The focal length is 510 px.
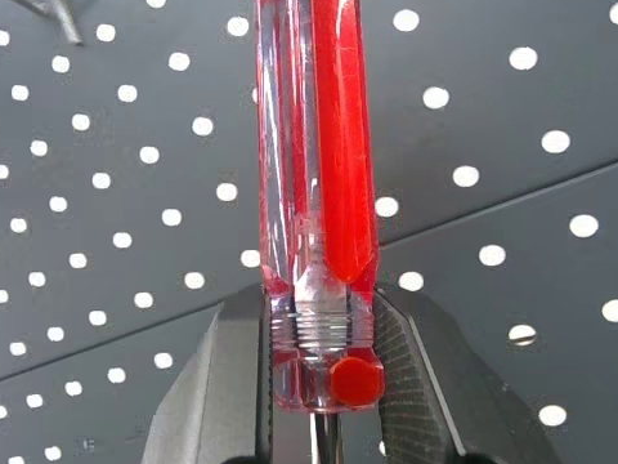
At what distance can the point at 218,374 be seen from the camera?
6.8 cm

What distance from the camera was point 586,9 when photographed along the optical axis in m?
0.134

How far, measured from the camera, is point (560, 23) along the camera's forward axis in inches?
5.34

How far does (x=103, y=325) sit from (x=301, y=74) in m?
0.134

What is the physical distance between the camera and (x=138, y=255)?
17.7cm

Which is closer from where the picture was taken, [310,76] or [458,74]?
[310,76]

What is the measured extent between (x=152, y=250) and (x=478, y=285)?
0.349 feet

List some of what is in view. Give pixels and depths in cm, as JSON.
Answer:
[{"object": "red-handled screwdriver", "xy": [317, 173], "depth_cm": 8.8}]

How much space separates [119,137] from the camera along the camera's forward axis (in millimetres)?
179

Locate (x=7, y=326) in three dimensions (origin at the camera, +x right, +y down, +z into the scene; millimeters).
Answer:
(-123, 39, 198)

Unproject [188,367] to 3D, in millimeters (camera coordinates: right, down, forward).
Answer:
(-18, 20, 73)

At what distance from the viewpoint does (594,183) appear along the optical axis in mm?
133

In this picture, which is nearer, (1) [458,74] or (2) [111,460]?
(1) [458,74]

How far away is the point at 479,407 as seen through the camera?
64 millimetres

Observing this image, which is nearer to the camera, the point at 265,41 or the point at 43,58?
the point at 265,41

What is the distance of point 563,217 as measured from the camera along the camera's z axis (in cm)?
13.7

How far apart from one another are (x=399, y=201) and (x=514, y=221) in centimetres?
3.1

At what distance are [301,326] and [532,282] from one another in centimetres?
8.0
